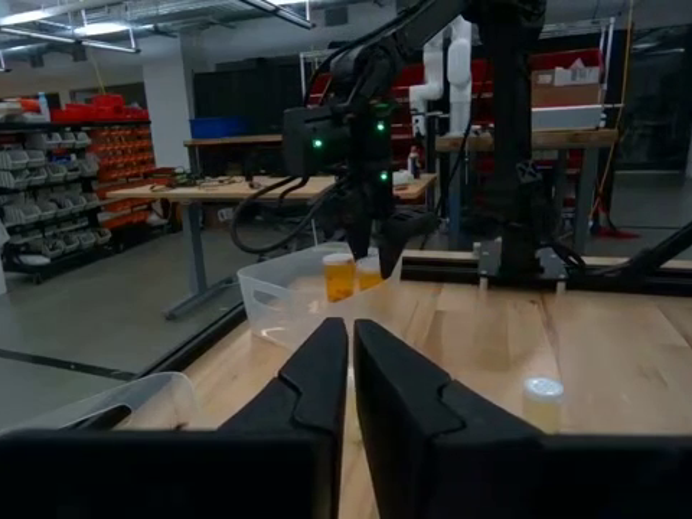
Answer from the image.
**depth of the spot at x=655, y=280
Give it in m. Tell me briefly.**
Maybe 0.70 metres.

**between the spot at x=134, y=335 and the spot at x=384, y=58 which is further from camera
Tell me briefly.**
The spot at x=134, y=335.

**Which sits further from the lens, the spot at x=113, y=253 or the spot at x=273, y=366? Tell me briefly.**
The spot at x=113, y=253 is the farther one.

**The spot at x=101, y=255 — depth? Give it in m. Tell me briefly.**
I'd estimate 4.42 metres.

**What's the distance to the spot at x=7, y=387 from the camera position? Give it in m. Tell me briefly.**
Depth: 2.20 metres.

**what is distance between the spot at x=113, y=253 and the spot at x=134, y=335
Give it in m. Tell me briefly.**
The distance is about 2.22 metres.

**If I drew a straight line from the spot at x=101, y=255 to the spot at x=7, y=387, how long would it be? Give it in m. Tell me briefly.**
Approximately 2.42 metres.

